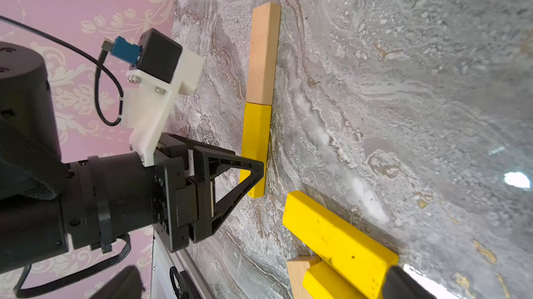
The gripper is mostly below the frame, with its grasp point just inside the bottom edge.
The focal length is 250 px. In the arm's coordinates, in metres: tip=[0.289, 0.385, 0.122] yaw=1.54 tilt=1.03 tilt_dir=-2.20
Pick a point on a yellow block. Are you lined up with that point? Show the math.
Yellow block: at (359, 258)
Spot straight below the gripper: (398, 229)
Error right in the picture ≈ -0.017 m
Error up in the picture ≈ -0.019 m
Picture right, in the arm's axes = (cos(yaw), sin(yaw)) = (cos(1.54), sin(1.54)) = (0.031, 1.000)
Picture up, in the arm's axes = (-sin(yaw), cos(yaw)) = (-1.000, 0.031)
Move = error right × picture right + error up × picture up = -0.017 × (0.031, 1.000) + (-0.019) × (-1.000, 0.031) = (0.018, -0.018) m
Goal = tip + move = (0.289, 0.385) + (0.018, -0.018) = (0.307, 0.367) m
Distance to move = √(0.018² + (-0.018)²) = 0.025 m
Lined up (within 0.02 m)? 0.025 ≥ 0.02, so no
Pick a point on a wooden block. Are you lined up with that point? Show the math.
Wooden block: at (267, 13)
Spot straight below the gripper: (398, 229)
Error right in the picture ≈ -0.104 m
Error up in the picture ≈ 0.167 m
Picture right, in the arm's axes = (cos(yaw), sin(yaw)) = (cos(1.54), sin(1.54)) = (0.031, 1.000)
Picture up, in the arm's axes = (-sin(yaw), cos(yaw)) = (-1.000, 0.031)
Move = error right × picture right + error up × picture up = -0.104 × (0.031, 1.000) + 0.167 × (-1.000, 0.031) = (-0.170, -0.099) m
Goal = tip + move = (0.289, 0.385) + (-0.170, -0.099) = (0.119, 0.286) m
Distance to move = √((-0.170)² + (-0.099)²) = 0.197 m
Lined up (within 0.02 m)? 0.197 ≥ 0.02, so no
